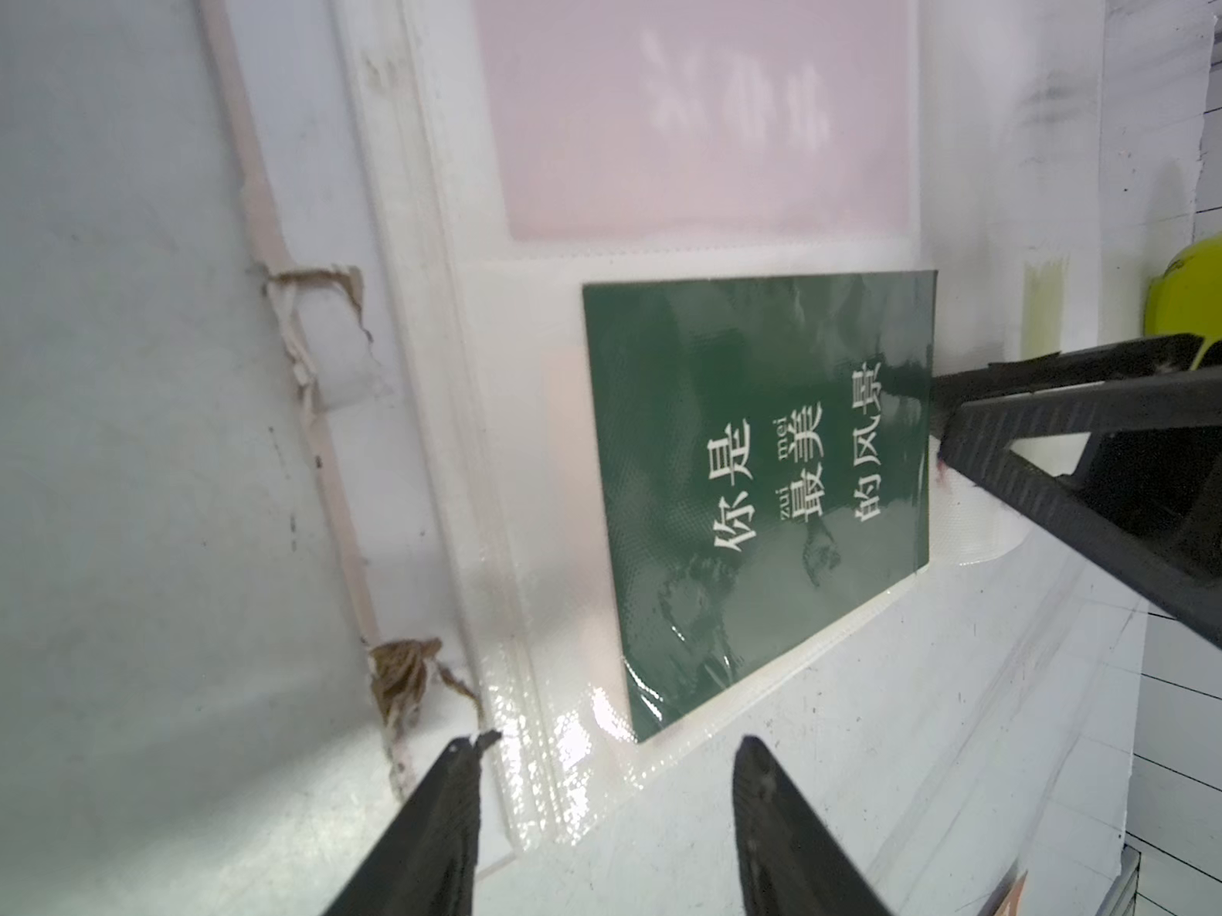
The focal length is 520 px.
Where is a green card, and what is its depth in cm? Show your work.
Pixel: (758, 384)
Edges: (759, 278), (774, 657)
Size in pixels = √((774 - 759)² + (657 - 278)²) = 379 px
Actual size ≈ 10.1 cm
Depth = focal length × actual size / size in pixels = 520 × 10.1 / 379 = 13.9 cm
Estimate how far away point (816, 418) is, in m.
0.144
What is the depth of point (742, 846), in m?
0.086
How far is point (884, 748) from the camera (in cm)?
21.7
